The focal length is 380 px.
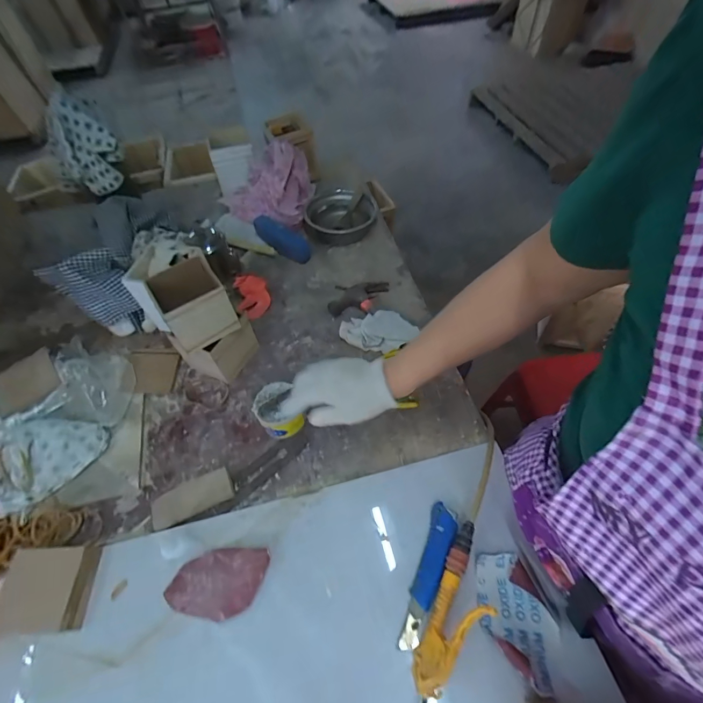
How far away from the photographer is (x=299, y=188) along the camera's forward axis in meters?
0.941

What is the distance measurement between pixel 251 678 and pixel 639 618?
1.443ft

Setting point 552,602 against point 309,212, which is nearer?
point 552,602

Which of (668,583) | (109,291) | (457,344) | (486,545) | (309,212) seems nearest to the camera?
(668,583)

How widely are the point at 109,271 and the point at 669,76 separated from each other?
0.789m

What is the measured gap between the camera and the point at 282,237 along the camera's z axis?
880 millimetres

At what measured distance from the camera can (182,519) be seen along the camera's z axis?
0.561 metres

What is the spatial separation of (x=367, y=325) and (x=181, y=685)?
1.890ft

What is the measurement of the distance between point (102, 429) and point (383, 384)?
0.499 meters

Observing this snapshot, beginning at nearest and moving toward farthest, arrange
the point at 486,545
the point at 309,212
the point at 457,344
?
the point at 457,344, the point at 486,545, the point at 309,212

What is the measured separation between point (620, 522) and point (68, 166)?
47.07 inches

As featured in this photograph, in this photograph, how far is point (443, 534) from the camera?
514 mm

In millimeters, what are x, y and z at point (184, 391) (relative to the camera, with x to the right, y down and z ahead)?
(-314, 74, 711)

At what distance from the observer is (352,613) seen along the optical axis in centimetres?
48.5

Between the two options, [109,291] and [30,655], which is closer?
[30,655]

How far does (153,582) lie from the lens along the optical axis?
515 mm

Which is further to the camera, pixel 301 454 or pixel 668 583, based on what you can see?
pixel 301 454

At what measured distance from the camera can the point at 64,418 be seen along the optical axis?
637 millimetres

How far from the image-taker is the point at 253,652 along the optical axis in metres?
0.475

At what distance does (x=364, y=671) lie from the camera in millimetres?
456

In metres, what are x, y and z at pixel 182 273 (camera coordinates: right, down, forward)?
(-0.274, -0.126, 0.611)

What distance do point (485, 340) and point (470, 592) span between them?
1.071ft

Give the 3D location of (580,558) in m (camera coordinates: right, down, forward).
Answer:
(0.160, 0.144, 0.263)
